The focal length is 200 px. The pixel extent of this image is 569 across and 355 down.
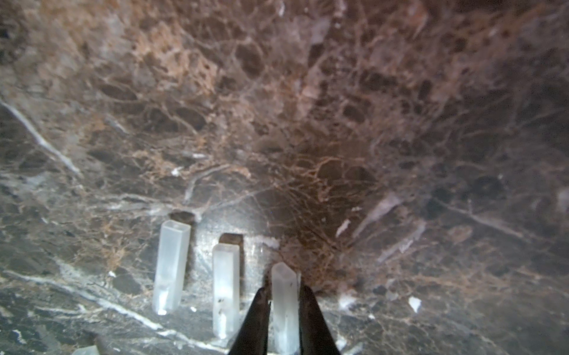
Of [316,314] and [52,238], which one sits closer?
[316,314]

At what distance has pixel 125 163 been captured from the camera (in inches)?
3.37

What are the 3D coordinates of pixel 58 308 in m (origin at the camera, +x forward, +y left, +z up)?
(0.119, 0.134, -0.071)

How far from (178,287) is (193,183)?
0.159 ft

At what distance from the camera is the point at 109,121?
8.1 cm

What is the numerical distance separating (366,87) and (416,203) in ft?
0.149

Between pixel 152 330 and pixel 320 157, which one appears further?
pixel 152 330

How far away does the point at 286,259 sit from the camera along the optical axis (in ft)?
0.300

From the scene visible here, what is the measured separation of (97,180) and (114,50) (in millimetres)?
52

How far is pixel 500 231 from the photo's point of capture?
7.7cm

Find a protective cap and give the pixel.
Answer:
[284,313]

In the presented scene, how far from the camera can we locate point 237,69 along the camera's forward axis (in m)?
0.070

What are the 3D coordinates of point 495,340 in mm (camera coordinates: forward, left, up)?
(93, -100, -69)

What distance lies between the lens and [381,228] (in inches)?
3.23

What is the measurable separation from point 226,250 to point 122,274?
2.55 inches

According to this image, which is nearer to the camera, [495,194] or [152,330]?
[495,194]

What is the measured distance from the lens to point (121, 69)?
0.074m

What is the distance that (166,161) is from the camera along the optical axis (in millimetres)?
83
